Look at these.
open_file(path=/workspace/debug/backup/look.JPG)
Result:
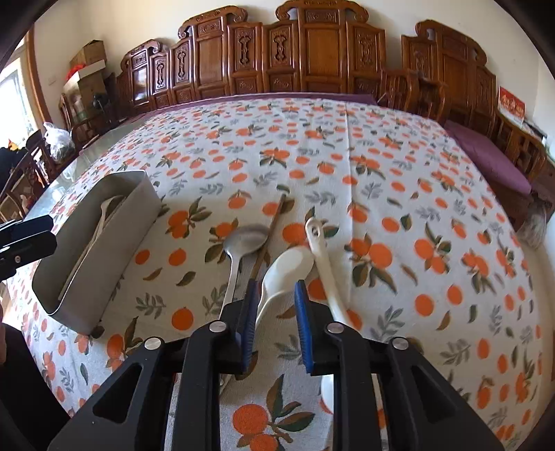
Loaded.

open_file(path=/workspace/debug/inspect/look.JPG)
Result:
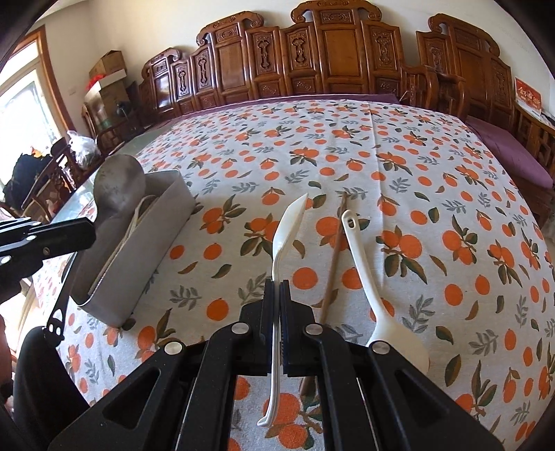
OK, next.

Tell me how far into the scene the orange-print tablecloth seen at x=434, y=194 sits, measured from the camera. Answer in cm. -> approx. 21.0 cm
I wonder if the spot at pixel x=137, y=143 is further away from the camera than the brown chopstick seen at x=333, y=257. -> yes
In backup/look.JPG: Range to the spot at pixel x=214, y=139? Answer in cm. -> approx. 37.7 cm
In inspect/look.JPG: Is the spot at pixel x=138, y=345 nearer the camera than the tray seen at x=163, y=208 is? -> yes
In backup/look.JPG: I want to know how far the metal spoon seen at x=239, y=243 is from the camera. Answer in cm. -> approx. 19.1 cm
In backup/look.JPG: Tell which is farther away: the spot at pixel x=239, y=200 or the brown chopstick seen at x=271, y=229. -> the spot at pixel x=239, y=200
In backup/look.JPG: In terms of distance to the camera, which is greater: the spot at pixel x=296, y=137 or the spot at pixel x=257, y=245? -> the spot at pixel x=296, y=137
